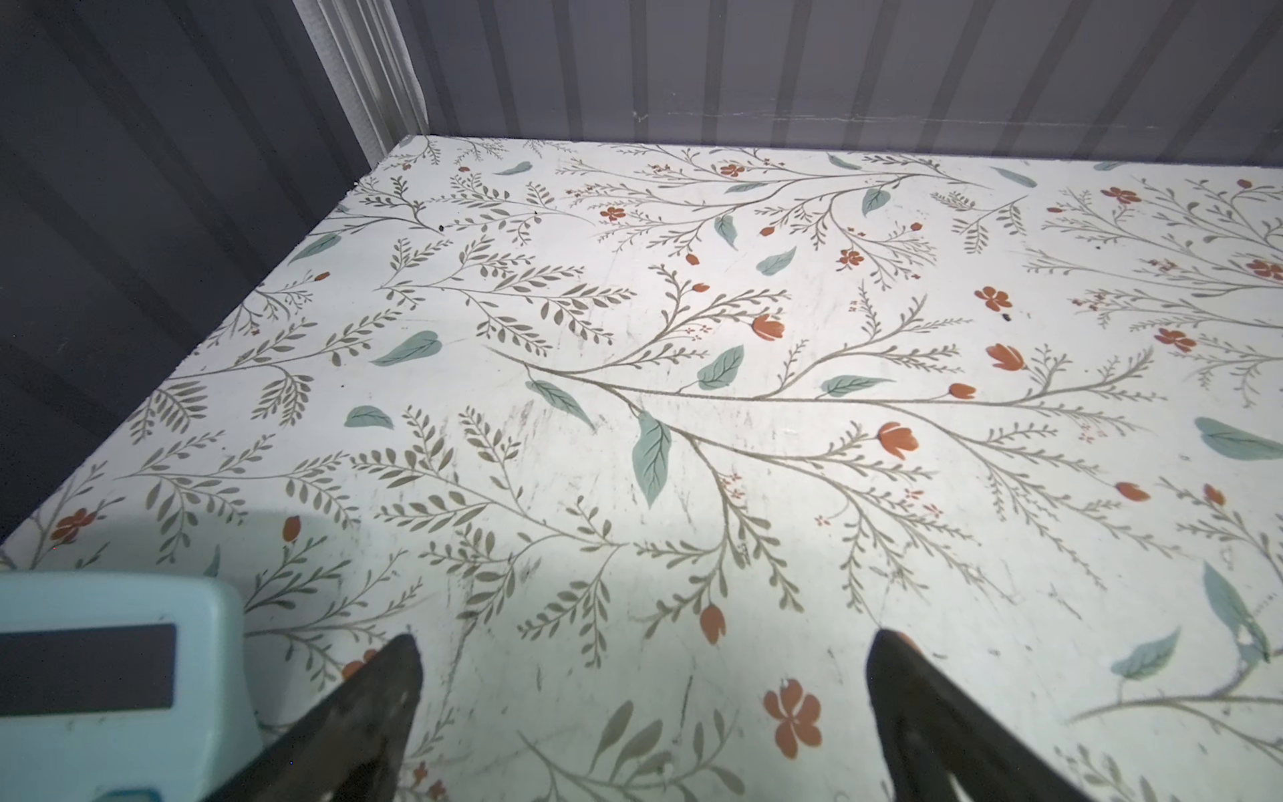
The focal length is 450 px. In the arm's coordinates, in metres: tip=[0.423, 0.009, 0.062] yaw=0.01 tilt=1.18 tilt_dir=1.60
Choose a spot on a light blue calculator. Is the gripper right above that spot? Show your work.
Light blue calculator: at (127, 714)
Going straight down, the gripper lands at: (645, 705)
Offset right in the image ≈ -0.123 m
Offset up in the image ≈ -0.004 m
Image right, in the arm's axes = (cos(yaw), sin(yaw)) = (cos(0.01), sin(0.01)) = (1.000, 0.010)
Image up, in the arm's axes = (-sin(yaw), cos(yaw)) = (-0.010, 1.000)
Move = offset right · image right + offset up · image up = -0.123 · (1.000, 0.010) + (-0.004) · (-0.010, 1.000) = (-0.123, -0.005) m
New position = tip + move = (0.423, 0.009) + (-0.123, -0.005) = (0.300, 0.004) m
Distance to move = √((-0.123)² + (-0.005)²) = 0.123 m
Lined up (within 0.02 m)? 0.123 ≥ 0.02, so no
